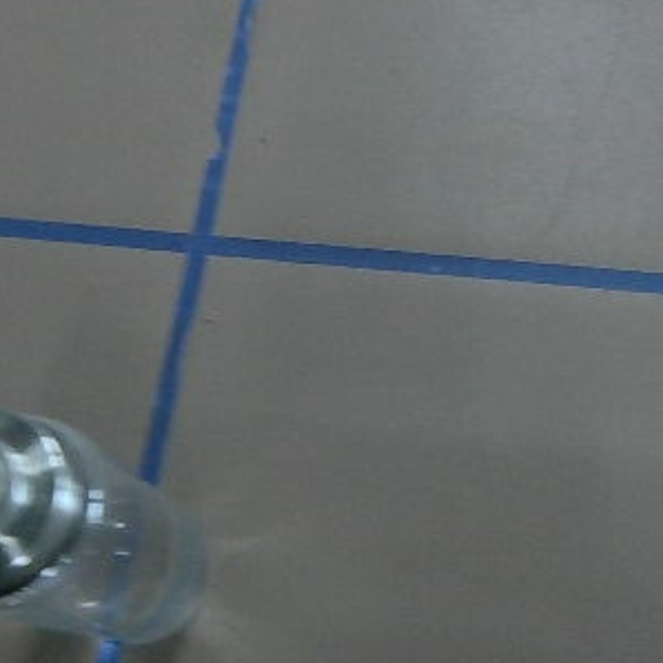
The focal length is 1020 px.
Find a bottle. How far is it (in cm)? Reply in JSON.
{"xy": [12, 515], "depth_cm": 30.2}
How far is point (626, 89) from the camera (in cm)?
50.2
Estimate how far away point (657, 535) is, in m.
0.433
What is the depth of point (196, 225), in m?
0.493
